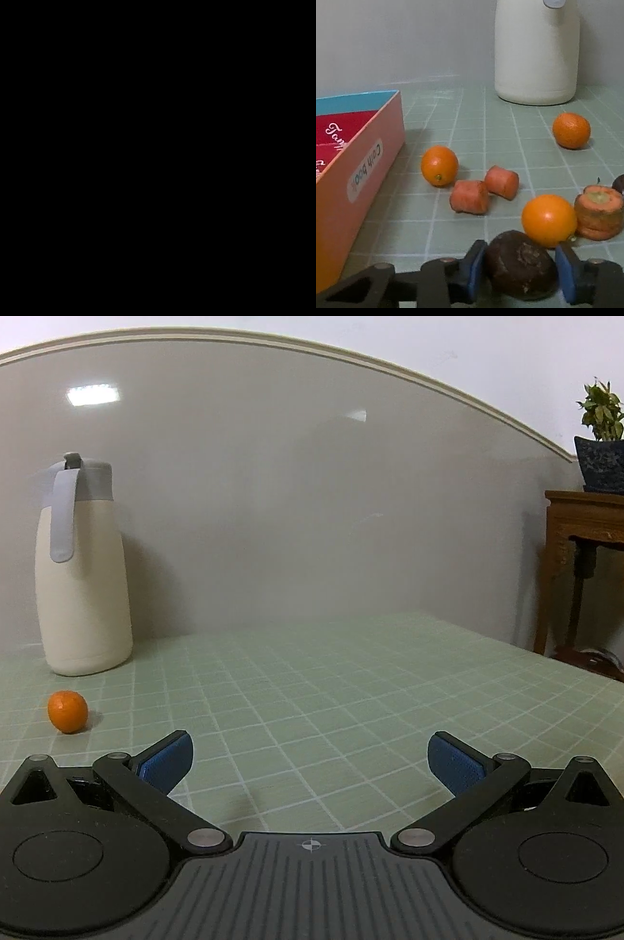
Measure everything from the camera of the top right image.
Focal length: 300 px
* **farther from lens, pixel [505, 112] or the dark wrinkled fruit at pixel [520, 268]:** pixel [505, 112]
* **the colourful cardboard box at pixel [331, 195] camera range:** 6.2 inches
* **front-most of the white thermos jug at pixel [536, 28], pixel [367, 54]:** the white thermos jug at pixel [536, 28]
